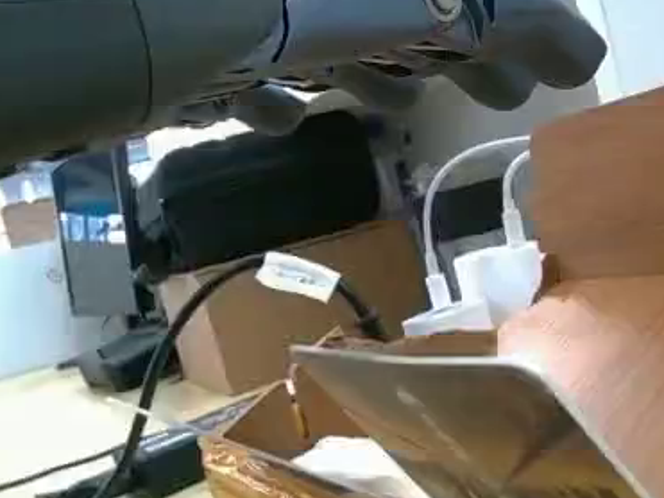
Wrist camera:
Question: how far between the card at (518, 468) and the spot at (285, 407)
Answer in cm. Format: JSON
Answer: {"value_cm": 18}

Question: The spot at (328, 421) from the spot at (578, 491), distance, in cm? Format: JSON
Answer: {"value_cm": 18}

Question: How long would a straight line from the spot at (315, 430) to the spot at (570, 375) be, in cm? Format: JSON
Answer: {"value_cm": 9}

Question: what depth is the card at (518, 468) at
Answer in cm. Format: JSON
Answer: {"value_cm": 10}

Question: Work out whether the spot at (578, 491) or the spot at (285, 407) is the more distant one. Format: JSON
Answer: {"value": "spot at (285, 407)"}

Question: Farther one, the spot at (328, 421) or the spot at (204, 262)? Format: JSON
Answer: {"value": "spot at (204, 262)"}

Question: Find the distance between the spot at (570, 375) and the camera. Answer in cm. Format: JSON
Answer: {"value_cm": 25}

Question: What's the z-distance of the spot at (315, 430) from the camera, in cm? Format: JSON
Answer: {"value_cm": 27}

